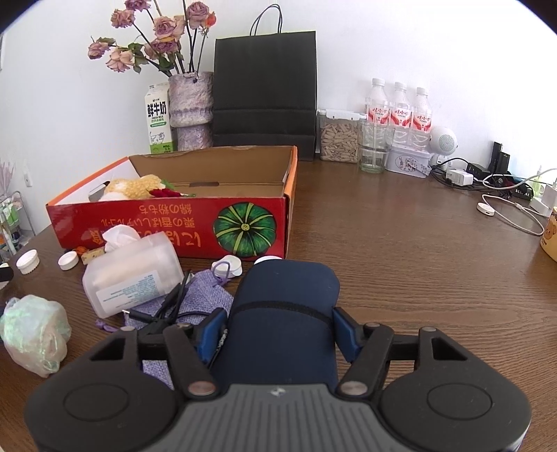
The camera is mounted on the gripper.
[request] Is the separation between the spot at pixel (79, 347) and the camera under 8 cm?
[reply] no
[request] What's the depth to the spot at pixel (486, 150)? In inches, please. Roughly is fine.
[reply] Close to 22 in.
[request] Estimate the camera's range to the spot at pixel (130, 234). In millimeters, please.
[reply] The spot at pixel (130, 234) sits about 220 mm away.
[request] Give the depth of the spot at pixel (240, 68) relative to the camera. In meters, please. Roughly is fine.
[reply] 0.50 m, roughly.
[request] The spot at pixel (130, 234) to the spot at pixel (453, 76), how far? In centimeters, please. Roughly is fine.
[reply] Just about 82 cm.
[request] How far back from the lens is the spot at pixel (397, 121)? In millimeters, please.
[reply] About 547 mm from the camera.
